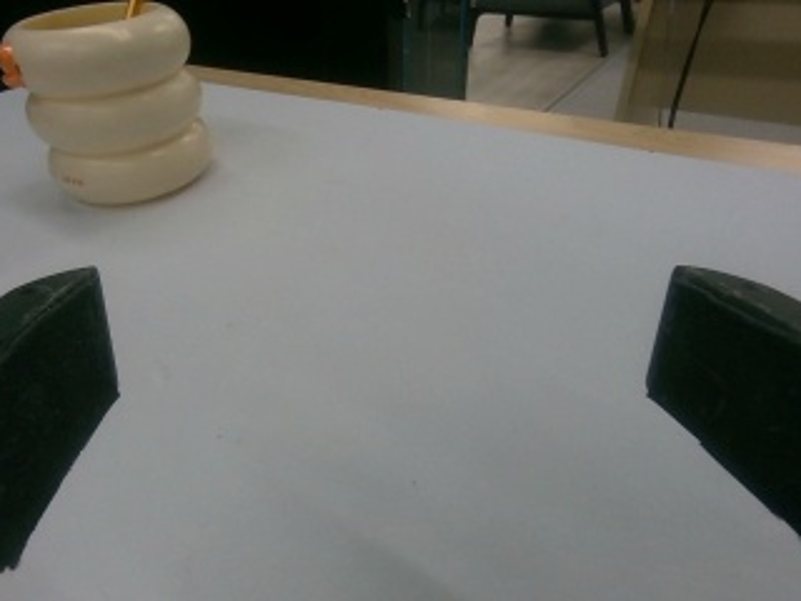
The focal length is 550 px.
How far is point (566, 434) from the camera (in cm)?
17.5
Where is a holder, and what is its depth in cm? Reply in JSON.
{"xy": [113, 101], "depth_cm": 29.4}
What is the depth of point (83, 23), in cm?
33.4
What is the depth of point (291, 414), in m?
0.192
